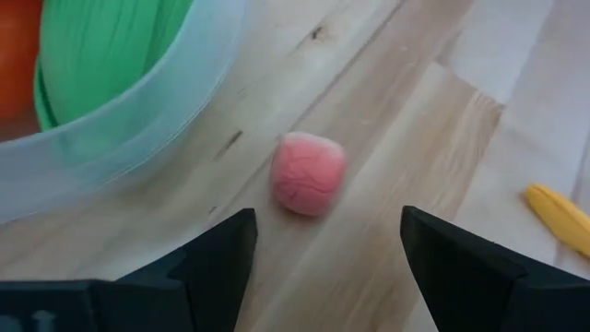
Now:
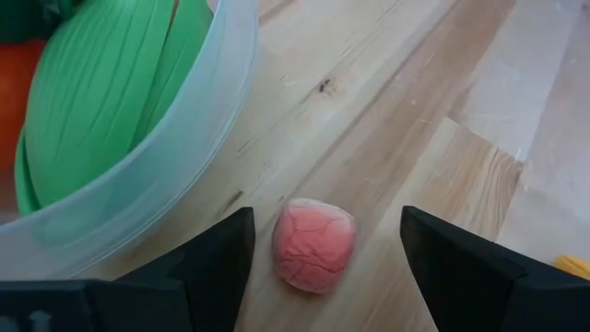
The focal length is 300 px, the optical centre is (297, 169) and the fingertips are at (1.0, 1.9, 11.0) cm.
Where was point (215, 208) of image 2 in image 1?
[217, 147]
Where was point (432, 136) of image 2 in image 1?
[421, 79]
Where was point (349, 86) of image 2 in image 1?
[342, 32]
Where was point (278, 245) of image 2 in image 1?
[277, 172]
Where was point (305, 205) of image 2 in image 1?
[300, 138]
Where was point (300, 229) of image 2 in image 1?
[296, 157]
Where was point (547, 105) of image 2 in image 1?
[530, 52]
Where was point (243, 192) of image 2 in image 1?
[243, 132]
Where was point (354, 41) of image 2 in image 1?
out of view
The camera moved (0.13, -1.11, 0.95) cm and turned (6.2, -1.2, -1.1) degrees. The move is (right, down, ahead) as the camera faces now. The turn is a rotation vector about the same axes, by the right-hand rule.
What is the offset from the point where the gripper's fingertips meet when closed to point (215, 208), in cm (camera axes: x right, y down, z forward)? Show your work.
Same point in image 1: (217, 147)
Lens distortion: small
With the camera's turn undone = (217, 147) rotated by (-6.2, 1.2, 1.1) degrees = (224, 178)
Parallax in y = 178 - 208 = -30 px
Pixels from centre = 178 - 169 = 9 px
Depth = (focal length * move down - pixels from centre * move ahead) / parallax = (300 * (-1.11) - 9 * 0.95) / (-30) = (-333 - 8.55) / (-30) = -341.55 / (-30) = 11.4 cm
Right of the camera = (x - centre x) * depth / focal length = (215 - 297) * 11.4 / 300 = -3.1 cm
Down from the camera = (y - centre y) * depth / focal length = (208 - 169) * 11.4 / 300 = 1.5 cm
Offset = (right, down, depth) - fingertips = (-3.1, 1.5, 11.4) - (1.0, 1.9, 11.0) = (-4.1, -0.4, 0.4) cm
Is that point where the fingertips would close? maybe
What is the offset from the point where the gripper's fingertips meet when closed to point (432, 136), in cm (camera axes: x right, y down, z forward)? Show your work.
Same point in image 1: (421, 79)
Lens distortion: small
With the camera's turn undone = (421, 79) rotated by (-6.2, 1.2, 1.1) degrees = (427, 115)
Parallax in y = 115 - 136 = -21 px
Pixels from centre = 115 - 169 = -54 px
Depth = (focal length * move down - pixels from centre * move ahead) / parallax = (300 * (-1.11) - (-54) * 0.95) / (-21) = (-333 - (-51.3)) / (-21) = -281.7 / (-21) = 13.4 cm
Right of the camera = (x - centre x) * depth / focal length = (432 - 297) * 13.4 / 300 = 6.0 cm
Down from the camera = (y - centre y) * depth / focal length = (136 - 169) * 13.4 / 300 = -1.5 cm
Offset = (right, down, depth) - fingertips = (6.0, -1.5, 13.4) - (1.0, 1.9, 11.0) = (5.0, -3.4, 2.4) cm
Is that point where the fingertips would close? no
